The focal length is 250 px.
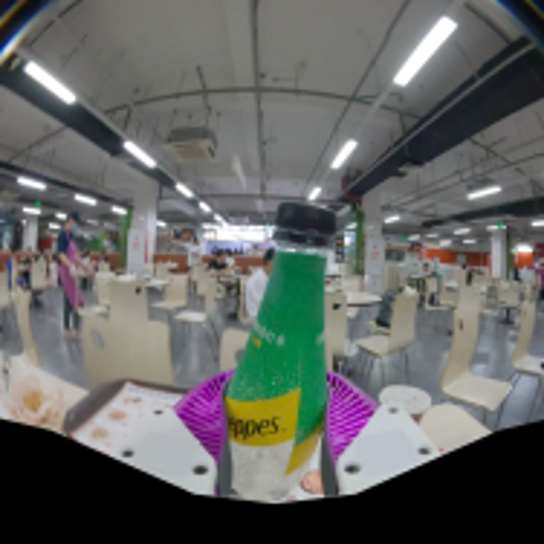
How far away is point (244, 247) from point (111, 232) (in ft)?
13.715

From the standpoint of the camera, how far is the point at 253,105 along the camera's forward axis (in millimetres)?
3457

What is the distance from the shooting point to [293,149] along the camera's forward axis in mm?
4972

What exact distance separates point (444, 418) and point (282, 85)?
13.177 ft

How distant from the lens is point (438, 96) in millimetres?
2296

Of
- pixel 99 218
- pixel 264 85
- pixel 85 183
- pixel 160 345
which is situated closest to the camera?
pixel 160 345

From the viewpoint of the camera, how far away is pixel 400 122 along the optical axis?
3.353m

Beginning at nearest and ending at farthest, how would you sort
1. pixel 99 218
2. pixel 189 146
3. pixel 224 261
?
pixel 189 146, pixel 224 261, pixel 99 218

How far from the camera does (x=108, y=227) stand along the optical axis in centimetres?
645.4

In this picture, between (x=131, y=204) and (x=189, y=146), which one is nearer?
(x=189, y=146)

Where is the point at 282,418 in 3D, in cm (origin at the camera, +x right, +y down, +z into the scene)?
(0.4, 5.6, 8.6)

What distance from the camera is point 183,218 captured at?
23.988ft

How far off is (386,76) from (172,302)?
4159 millimetres

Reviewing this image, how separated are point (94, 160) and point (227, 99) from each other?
377.4 centimetres

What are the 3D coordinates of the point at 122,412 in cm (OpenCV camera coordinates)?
(-31.3, 29.1, 39.5)

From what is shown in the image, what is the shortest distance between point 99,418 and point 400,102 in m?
4.403

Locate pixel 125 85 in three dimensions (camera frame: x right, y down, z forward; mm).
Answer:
(-2351, -2978, 2600)

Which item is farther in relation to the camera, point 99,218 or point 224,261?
point 99,218

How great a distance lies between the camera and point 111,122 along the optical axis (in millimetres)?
2443

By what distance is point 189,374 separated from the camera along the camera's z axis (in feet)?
7.042

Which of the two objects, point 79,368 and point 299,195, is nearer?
point 79,368

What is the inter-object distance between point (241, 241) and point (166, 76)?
194.42 inches

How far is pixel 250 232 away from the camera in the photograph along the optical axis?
23.529ft
